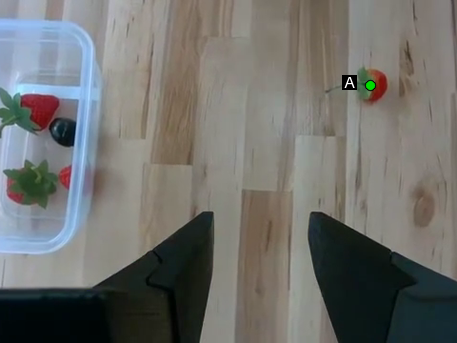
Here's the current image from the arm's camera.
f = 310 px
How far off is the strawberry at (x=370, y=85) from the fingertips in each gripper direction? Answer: right 3.8 inches, then up 1.5 inches, then forward 6.5 inches
